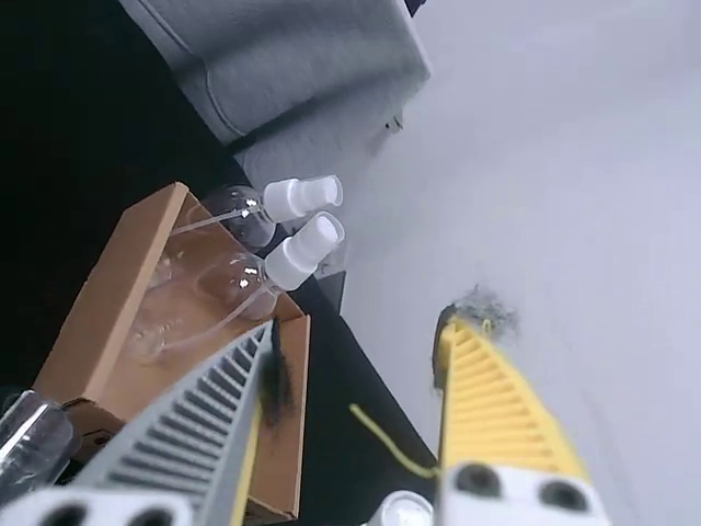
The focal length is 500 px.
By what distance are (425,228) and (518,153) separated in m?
0.35

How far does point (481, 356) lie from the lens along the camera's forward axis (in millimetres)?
112

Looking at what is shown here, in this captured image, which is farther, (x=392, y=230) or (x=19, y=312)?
(x=392, y=230)

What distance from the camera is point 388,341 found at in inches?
52.45

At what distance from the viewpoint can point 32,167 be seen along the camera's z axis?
0.933ft

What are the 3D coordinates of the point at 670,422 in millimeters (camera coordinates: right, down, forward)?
(588, 292, 884)

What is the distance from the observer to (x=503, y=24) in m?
1.83

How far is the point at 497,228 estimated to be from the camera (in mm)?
1381

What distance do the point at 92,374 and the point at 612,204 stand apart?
1288 millimetres

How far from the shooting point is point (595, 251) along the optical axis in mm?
1175

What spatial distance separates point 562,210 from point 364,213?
2.174ft

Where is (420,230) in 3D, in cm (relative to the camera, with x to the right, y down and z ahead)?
(25.1, -8.3, 154.4)

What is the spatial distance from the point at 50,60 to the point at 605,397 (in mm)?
1033

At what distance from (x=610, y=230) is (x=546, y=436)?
1.26 m

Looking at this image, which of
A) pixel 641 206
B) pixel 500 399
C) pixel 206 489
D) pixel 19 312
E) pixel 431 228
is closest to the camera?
pixel 206 489

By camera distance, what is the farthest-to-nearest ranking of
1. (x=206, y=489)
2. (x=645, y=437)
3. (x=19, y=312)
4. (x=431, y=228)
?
(x=431, y=228) > (x=645, y=437) > (x=19, y=312) > (x=206, y=489)

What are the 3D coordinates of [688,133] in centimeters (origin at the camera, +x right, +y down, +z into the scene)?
(86.3, -30.7, 123.2)

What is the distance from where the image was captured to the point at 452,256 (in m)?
1.41

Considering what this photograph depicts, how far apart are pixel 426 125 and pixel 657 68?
703mm

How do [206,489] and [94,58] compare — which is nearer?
[206,489]

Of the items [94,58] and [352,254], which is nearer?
[94,58]

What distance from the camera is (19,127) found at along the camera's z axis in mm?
286

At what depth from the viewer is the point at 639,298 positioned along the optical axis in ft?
3.45
